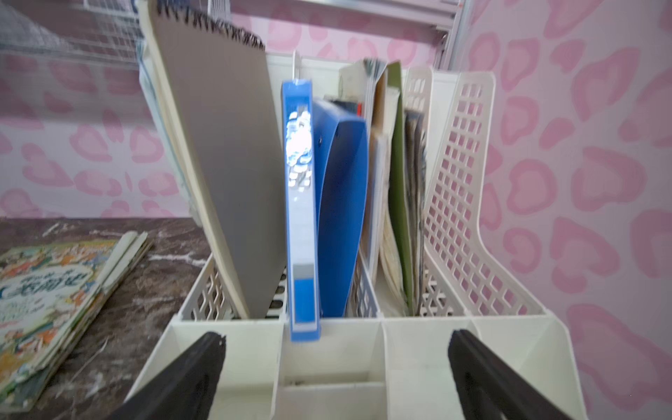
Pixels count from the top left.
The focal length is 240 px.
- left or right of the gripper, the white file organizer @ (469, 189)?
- right
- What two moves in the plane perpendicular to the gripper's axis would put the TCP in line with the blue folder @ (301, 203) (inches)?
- Move the gripper 0.8 inches left and 1.0 inches up.
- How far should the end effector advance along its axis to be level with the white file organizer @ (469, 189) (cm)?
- Approximately 24.3 centimeters.
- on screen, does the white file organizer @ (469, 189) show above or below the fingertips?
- The white file organizer @ (469, 189) appears above the fingertips in the image.
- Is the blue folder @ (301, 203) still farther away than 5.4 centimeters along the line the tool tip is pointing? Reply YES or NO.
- YES
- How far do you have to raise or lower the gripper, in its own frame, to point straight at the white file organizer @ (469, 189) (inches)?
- The gripper should go 1.3 inches down.
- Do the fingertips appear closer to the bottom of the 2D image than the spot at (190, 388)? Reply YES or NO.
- NO.
